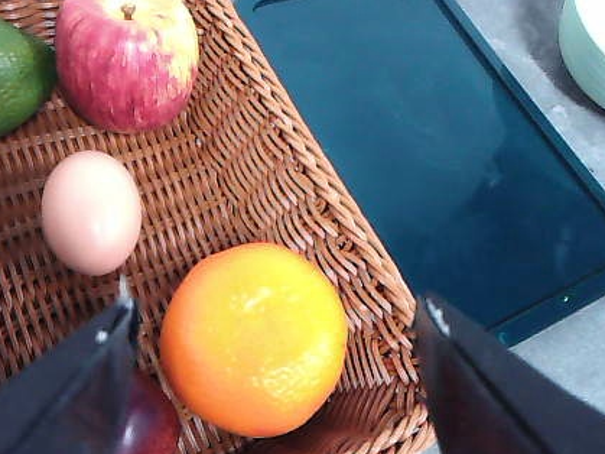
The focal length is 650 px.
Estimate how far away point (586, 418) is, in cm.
8.3
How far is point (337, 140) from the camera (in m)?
0.39
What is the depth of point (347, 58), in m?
0.43
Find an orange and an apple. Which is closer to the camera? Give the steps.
Orange: pixel (253, 340), depth ≈ 25.2 cm
Apple: pixel (127, 52), depth ≈ 30.2 cm
Comparison: 25.2 < 30.2
Answer: orange
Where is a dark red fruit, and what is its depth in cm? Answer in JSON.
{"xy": [145, 438], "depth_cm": 23.1}
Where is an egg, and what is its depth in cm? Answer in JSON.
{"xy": [93, 213], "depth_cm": 28.7}
